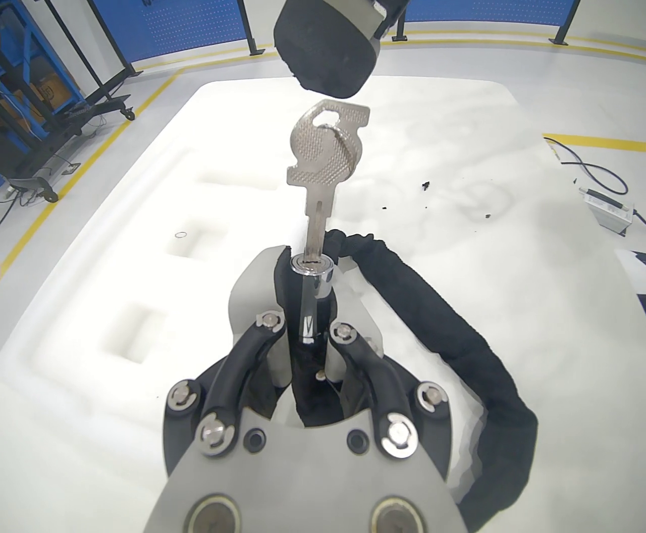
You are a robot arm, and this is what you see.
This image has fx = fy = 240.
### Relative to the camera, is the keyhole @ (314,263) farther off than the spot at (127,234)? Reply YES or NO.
NO

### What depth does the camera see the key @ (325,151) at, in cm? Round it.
9

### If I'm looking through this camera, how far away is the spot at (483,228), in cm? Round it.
24

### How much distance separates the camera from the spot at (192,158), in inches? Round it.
11

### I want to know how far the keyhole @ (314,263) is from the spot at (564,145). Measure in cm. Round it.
190

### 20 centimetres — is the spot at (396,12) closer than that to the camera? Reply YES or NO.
YES

